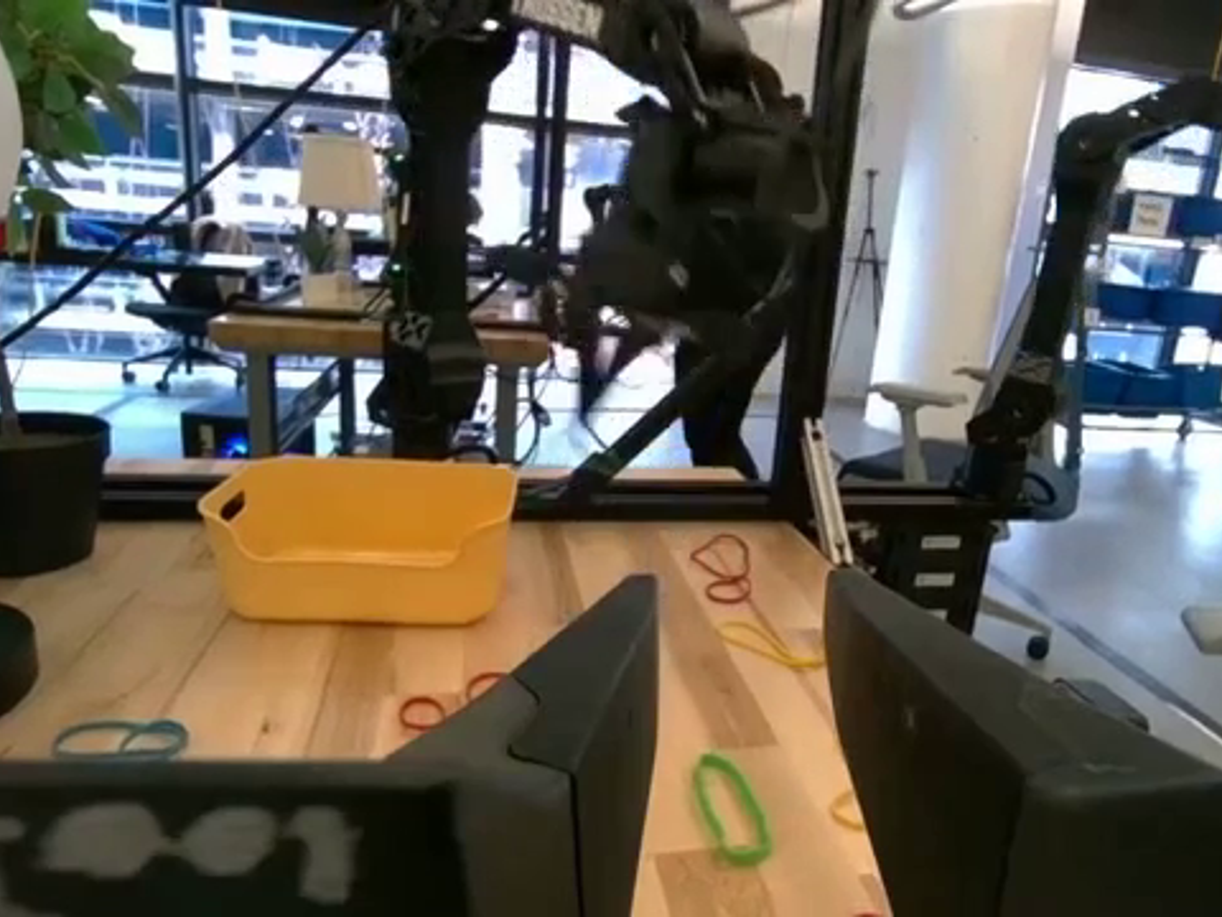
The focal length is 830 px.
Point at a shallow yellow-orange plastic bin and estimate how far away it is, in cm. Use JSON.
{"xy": [355, 538], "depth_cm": 67.1}
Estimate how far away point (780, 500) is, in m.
0.851
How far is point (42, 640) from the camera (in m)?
0.508
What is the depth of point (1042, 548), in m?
3.409
